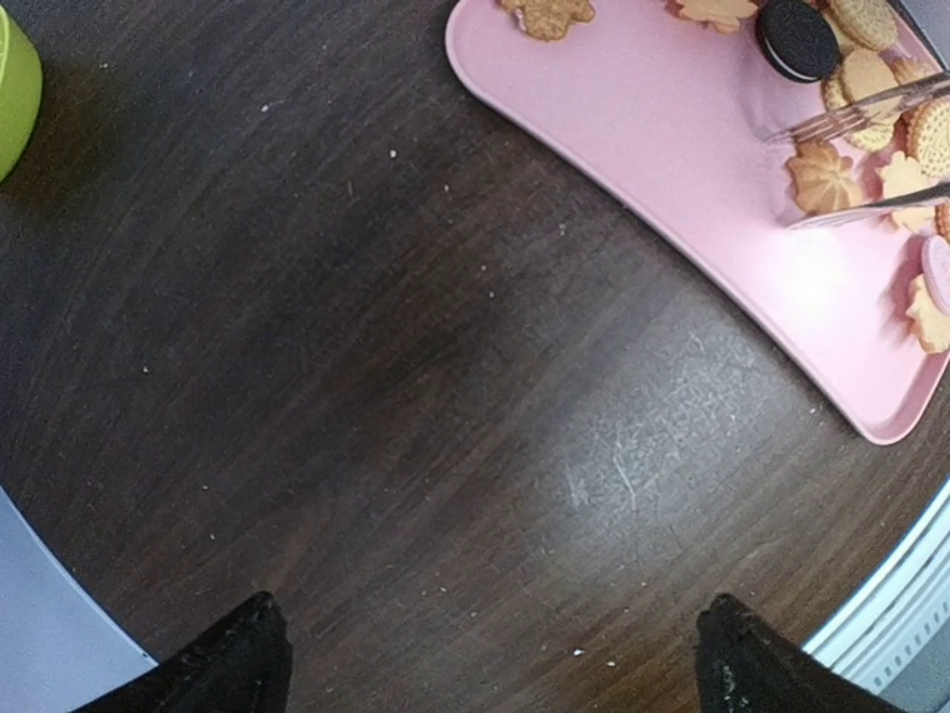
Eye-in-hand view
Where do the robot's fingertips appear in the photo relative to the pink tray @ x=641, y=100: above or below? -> below
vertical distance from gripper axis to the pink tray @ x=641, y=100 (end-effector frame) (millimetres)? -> up: 116
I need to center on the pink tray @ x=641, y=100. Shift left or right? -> right
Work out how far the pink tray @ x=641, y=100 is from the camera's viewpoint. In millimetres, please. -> 186
